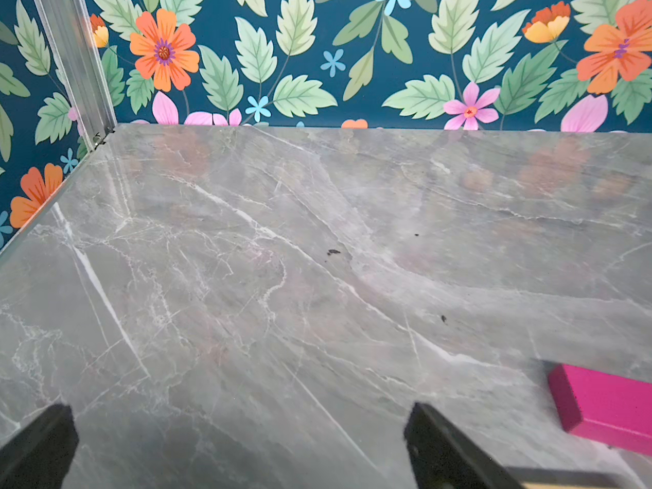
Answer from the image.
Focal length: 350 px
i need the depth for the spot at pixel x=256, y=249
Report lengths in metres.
Approximately 0.268 m.
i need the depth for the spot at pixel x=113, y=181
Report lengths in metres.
Approximately 0.313 m.
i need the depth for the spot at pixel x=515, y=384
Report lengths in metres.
Approximately 0.220 m.
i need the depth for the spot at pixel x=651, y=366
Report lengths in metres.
Approximately 0.243 m.
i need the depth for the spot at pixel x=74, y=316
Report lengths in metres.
Approximately 0.204 m.
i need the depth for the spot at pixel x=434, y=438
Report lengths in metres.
Approximately 0.093 m.
